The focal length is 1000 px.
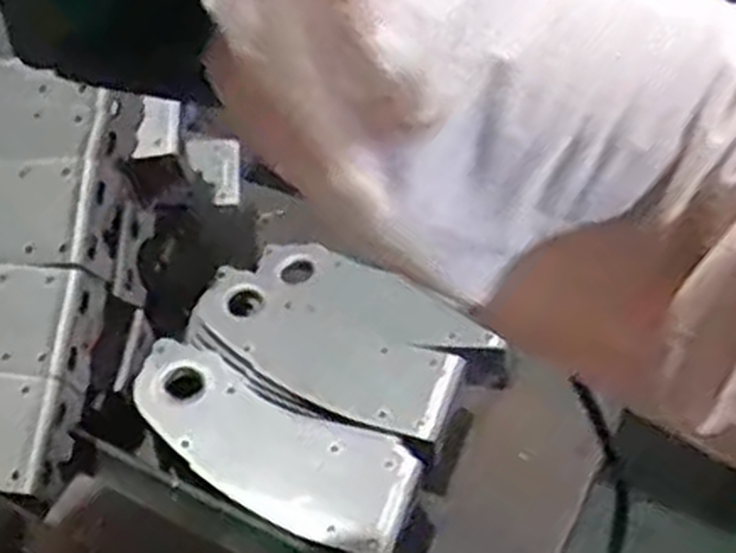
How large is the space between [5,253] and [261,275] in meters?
0.166

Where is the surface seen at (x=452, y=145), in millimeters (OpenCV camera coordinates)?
(22, -36, 283)

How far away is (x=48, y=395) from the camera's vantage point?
500 millimetres

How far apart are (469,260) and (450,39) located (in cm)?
7.1

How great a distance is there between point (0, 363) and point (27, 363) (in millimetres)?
17

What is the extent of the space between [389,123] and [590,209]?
65 mm

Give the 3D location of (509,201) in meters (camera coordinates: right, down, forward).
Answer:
(0.039, -0.021, 0.296)

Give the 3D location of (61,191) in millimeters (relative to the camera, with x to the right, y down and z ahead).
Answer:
(-168, -47, 538)

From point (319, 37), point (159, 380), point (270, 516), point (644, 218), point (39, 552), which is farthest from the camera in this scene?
point (159, 380)

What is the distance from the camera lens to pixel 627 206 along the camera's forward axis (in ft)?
0.974

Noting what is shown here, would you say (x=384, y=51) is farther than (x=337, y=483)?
No

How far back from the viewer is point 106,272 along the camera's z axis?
545mm

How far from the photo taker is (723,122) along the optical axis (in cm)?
27.8

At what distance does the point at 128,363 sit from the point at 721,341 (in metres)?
0.376

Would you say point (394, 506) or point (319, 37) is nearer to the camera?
point (319, 37)

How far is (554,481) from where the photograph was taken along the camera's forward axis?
607mm

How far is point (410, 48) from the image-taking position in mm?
272

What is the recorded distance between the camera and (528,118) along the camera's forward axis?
0.280 meters

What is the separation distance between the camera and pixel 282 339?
0.623 m

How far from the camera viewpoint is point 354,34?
269 mm

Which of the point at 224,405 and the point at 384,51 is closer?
the point at 384,51

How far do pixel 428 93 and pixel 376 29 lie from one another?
2.2 centimetres

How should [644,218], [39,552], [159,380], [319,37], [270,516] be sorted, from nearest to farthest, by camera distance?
[319,37] < [644,218] < [39,552] < [270,516] < [159,380]
